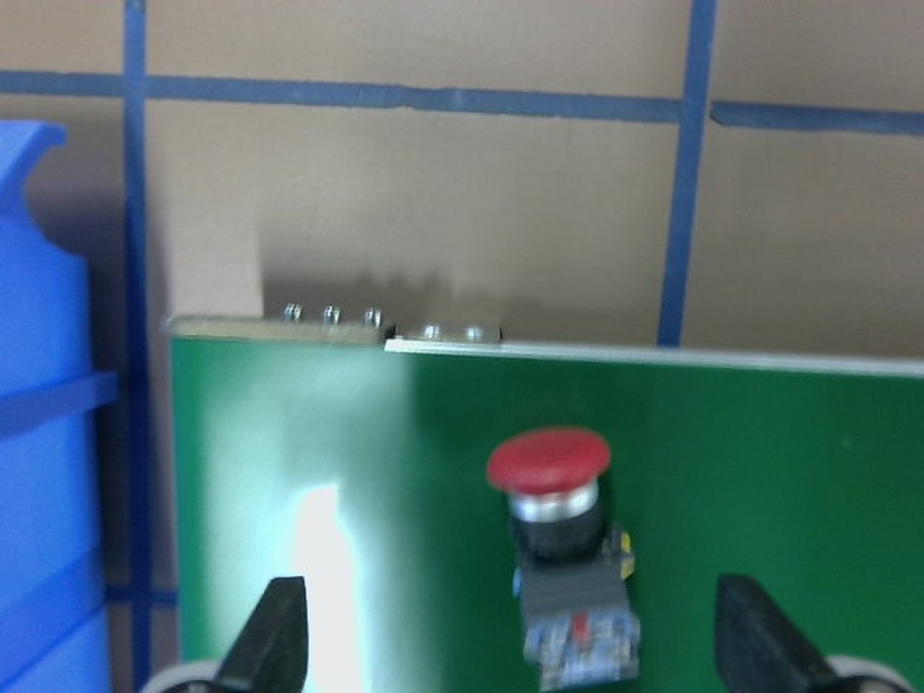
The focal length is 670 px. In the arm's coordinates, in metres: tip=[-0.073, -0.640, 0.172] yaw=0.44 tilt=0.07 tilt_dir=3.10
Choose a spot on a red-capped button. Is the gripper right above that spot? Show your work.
Red-capped button: at (546, 461)
Going straight down, the gripper lands at: (515, 495)
Error right in the picture ≈ 0.010 m
Error up in the picture ≈ 0.013 m
Picture right, in the arm's axes = (cos(yaw), sin(yaw)) = (cos(0.44), sin(0.44)) = (0.905, 0.426)
Picture up, in the arm's axes = (-sin(yaw), cos(yaw)) = (-0.426, 0.905)
Move = error right × picture right + error up × picture up = 0.010 × (0.905, 0.426) + 0.013 × (-0.426, 0.905) = (0.004, 0.016) m
New position = tip + move = (-0.073, -0.640) + (0.004, 0.016) = (-0.069, -0.624) m
Length of the move = √(0.004² + 0.016²) = 0.016 m
Lined up (within 0.02 m)? 0.016 < 0.02, so yes
